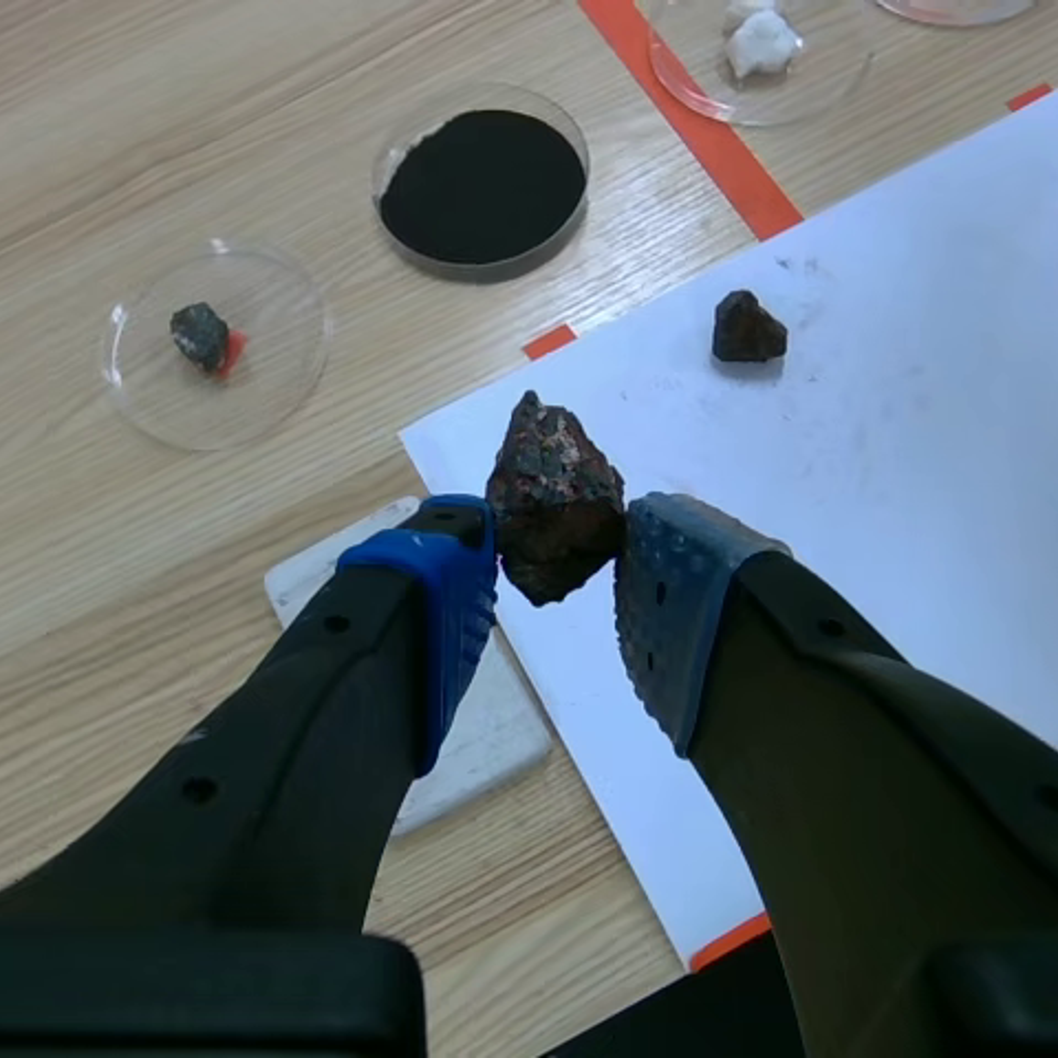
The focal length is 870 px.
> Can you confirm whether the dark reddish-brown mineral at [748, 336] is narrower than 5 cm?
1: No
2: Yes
2: Yes
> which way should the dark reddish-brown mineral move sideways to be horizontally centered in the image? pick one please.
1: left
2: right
1: left
